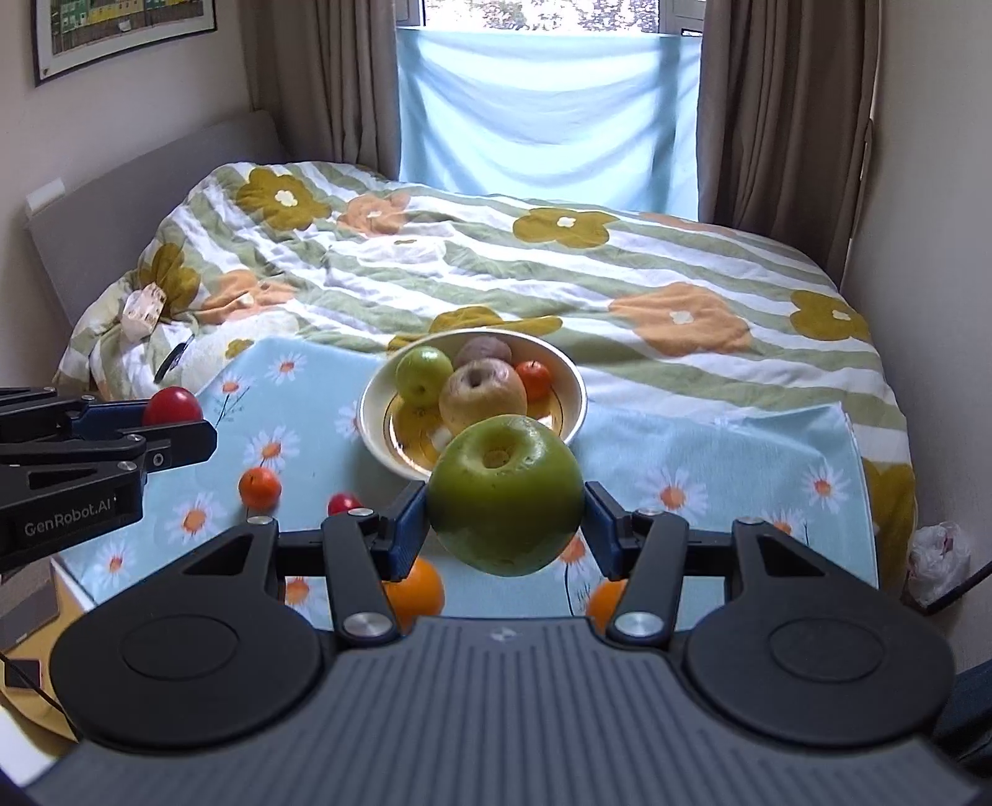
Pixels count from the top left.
**Question:** If a fog effect that thickens with distance were added to this image, which of the small orange fruit at (260, 488) or the green apple at (504, 488) would look more washed out?
1) the small orange fruit 2) the green apple
**Answer:** 1) the small orange fruit

**Question:** In a left-right mirrored copy of the photo, which side of the small orange fruit at (260, 488) is the green apple at (504, 488) on, right or left?
1) left 2) right
**Answer:** 1) left

**Question:** If you reflected this image in a mirror held along its side edge, would the reflection show the small orange fruit at (260, 488) to the left or right of the green apple at (504, 488)?
1) right 2) left
**Answer:** 1) right

**Question:** With two side-by-side cameras at this spot, which would have the smaller pixel offset between views: the green apple at (504, 488) or the small orange fruit at (260, 488)?
1) the small orange fruit 2) the green apple
**Answer:** 1) the small orange fruit

